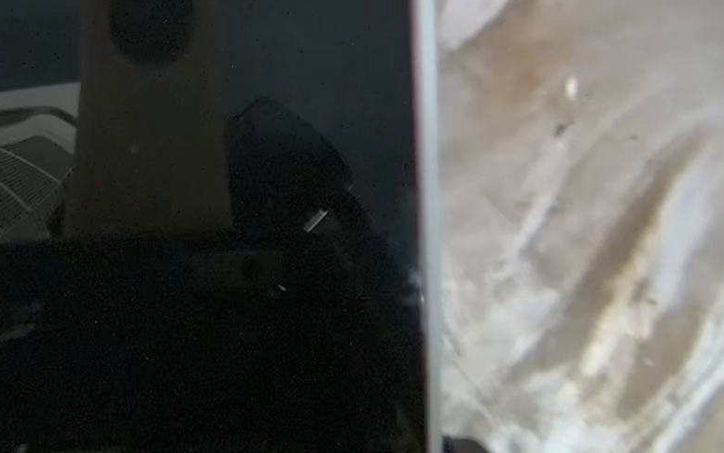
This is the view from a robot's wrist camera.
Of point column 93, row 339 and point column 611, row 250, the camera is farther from point column 611, row 250.
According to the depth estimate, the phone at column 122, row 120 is 7.6cm from the camera.
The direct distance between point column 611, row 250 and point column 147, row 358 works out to 7.2cm.
